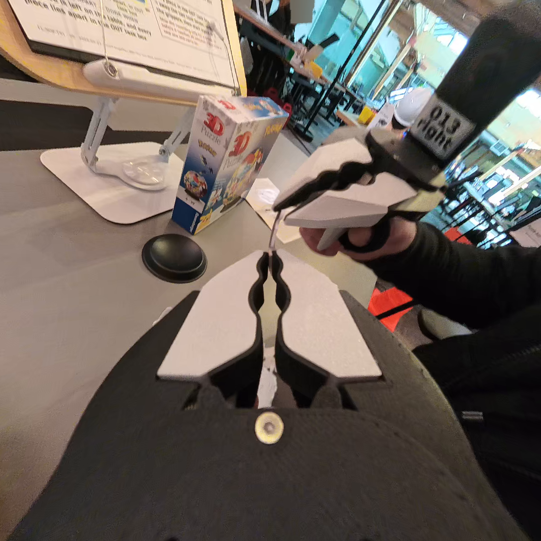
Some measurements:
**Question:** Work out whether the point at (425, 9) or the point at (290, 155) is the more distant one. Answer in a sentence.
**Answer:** That would be the point at (425, 9).

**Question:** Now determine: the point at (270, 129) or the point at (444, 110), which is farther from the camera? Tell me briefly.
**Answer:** The point at (270, 129).

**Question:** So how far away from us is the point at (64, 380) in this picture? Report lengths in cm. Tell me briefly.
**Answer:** Roughly 20.7 centimetres from the viewpoint.

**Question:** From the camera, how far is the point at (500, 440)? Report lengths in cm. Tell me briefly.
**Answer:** 19.8 centimetres.

